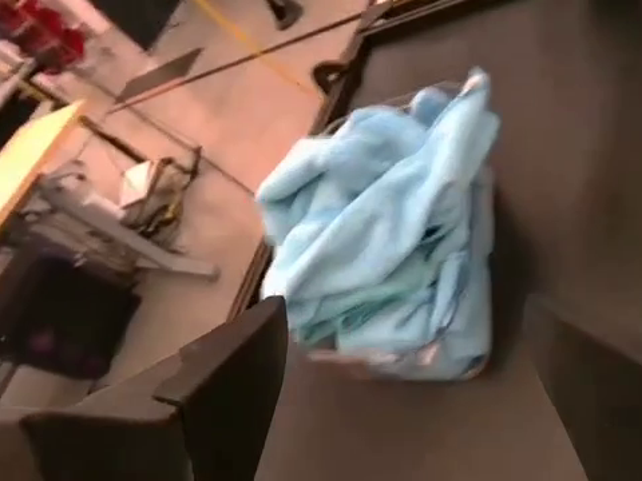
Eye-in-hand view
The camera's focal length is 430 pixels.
Does pixel [471, 384] or pixel [165, 329] sit farther from the camera?
Options: pixel [471, 384] | pixel [165, 329]
pixel [165, 329]
Q: distance between pixel [60, 106] and pixel [194, 241]?
Options: 0.5 meters | 0.9 meters
0.9 meters
How far back from the lens is pixel [60, 106]?
Options: 3.2 meters | 1.0 meters | 1.5 meters | 2.2 meters
2.2 meters
camera to pixel [213, 92] longer than camera to pixel [577, 241]?
Options: Yes | No
Yes
Compute the depth of pixel [233, 177] in camera coordinates.
Options: 5.9 meters | 12.8 meters | 28.0 meters | 2.7 meters
2.7 meters
